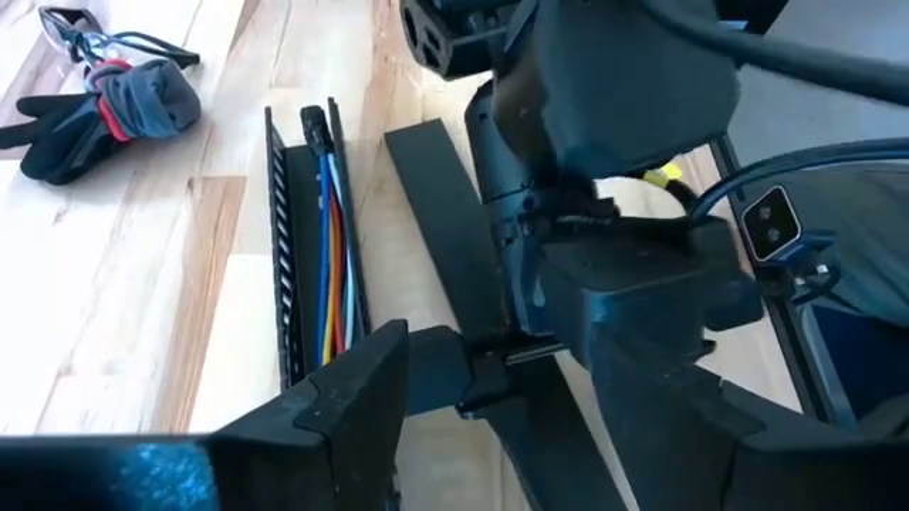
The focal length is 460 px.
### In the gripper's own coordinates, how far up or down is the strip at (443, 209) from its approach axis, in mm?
down by 27 millimetres

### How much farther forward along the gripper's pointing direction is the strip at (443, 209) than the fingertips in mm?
242 millimetres

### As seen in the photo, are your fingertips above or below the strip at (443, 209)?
below

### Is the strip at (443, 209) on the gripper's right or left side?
left

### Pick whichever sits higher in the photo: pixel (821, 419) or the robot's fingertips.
the robot's fingertips

